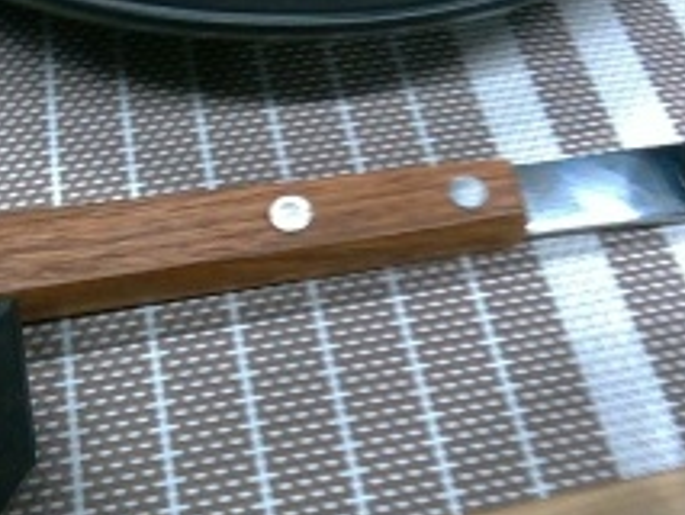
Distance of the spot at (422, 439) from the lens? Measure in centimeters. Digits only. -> 10.1
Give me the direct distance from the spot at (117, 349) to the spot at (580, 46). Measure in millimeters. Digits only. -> 103
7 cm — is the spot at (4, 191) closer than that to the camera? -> no
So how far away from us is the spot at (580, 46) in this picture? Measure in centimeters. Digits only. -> 14.0
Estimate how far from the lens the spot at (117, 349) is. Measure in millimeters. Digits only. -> 103
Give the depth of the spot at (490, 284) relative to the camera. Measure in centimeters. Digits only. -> 11.4
